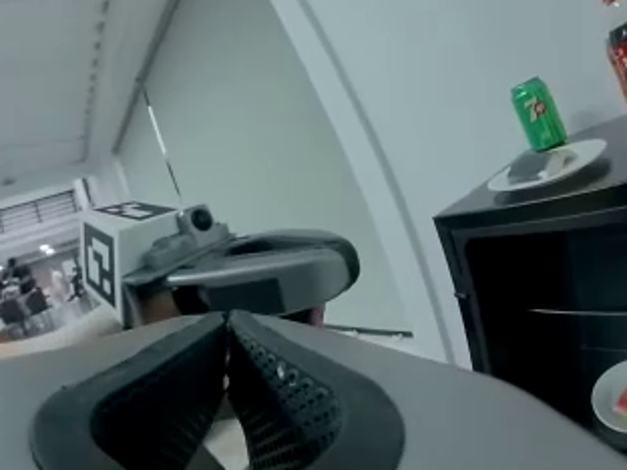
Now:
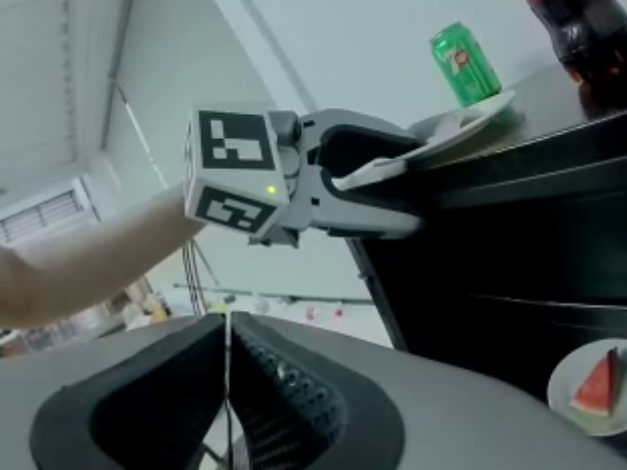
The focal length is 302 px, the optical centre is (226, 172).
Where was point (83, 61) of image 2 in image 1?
[113, 62]
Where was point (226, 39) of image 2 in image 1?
[275, 58]
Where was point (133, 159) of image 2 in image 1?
[145, 164]
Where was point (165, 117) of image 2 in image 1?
[190, 126]
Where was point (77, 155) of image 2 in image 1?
[87, 155]
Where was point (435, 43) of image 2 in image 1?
[515, 92]
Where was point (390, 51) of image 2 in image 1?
[459, 92]
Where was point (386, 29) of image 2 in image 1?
[458, 72]
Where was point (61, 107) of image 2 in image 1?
[80, 105]
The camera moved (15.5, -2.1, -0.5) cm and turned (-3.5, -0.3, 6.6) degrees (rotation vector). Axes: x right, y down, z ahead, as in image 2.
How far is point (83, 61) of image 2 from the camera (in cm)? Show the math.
In image 1: (113, 62)
Lens distortion: too large to triangulate
Estimated depth ≈ 231.8 cm
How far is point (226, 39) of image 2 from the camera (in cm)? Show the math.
In image 1: (275, 58)
Lens distortion: too large to triangulate
Estimated depth ≈ 120.7 cm
